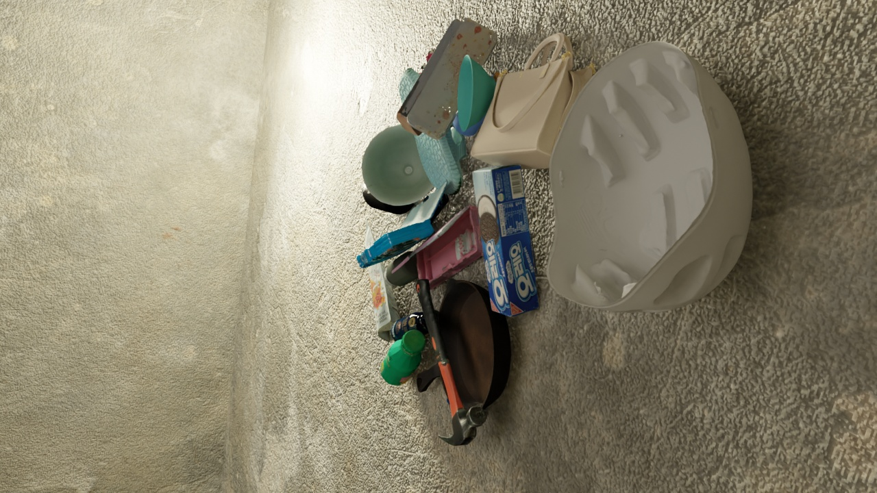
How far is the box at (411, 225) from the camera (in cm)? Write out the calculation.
Opposite edges: (357, 263), (449, 185)
Actual span ~ 23.7 cm
Span in the image = sqrt((449 - 357)**2 + (263 - 185)**2) = 121 px
Focal length ~ 630 px
Depth = focal length * actual span / span in the image = 630 * 23.7 / 121 = 123.4 cm
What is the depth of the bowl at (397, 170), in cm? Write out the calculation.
Opposite edges: (385, 128), (413, 203)
Actual span ~ 16.6 cm
Span in the image = sqrt((413 - 385)**2 + (203 - 128)**2) = 80 px
Depth = focal length * actual span / span in the image = 630 * 16.6 / 80 = 130.7 cm
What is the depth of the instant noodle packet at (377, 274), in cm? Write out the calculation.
Opposite edges: (367, 222), (389, 341)
Actual span ~ 27.9 cm
Span in the image = sqrt((389 - 367)**2 + (341 - 222)**2) = 121 px
Depth = focal length * actual span / span in the image = 630 * 27.9 / 121 = 145.3 cm
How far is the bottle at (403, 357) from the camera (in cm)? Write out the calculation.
Opposite edges: (419, 331), (388, 383)
Actual span ~ 12.2 cm
Span in the image = sqrt((419 - 388)**2 + (383 - 331)**2) = 61 px
Depth = focal length * actual span / span in the image = 630 * 12.2 / 61 = 126.0 cm
